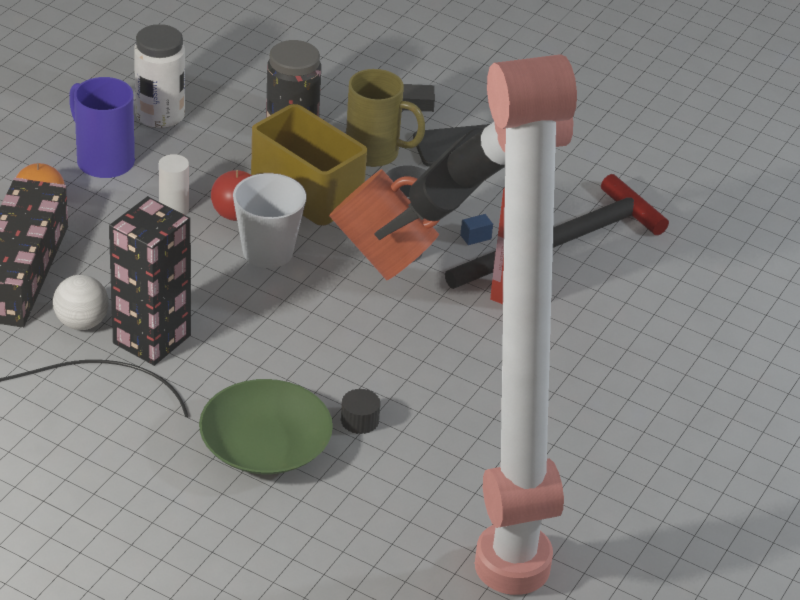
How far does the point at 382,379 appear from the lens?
2579mm

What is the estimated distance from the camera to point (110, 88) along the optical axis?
2.832 meters

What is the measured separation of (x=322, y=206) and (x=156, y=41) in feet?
1.066

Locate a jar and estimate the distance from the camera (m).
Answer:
[293, 77], 2.864 m

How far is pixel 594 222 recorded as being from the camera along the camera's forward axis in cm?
279.8

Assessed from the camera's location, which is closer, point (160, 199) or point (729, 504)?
point (729, 504)

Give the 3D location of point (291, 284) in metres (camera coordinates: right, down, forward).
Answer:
(-0.136, -0.019, 2.699)

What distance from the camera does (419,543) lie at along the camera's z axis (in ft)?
7.818

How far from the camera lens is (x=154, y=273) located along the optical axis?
2478 millimetres

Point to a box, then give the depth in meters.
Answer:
(28, 244), 2.619 meters

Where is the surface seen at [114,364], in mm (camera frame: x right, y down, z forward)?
(-340, 77, 2568)

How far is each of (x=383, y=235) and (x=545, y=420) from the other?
16.12 inches

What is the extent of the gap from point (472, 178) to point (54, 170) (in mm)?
617

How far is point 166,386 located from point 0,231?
296 mm

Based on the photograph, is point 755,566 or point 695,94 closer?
point 755,566

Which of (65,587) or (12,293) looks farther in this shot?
(12,293)

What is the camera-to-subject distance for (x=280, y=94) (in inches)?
113.48

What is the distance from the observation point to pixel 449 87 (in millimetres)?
3041

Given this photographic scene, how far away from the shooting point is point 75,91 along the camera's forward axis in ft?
9.170
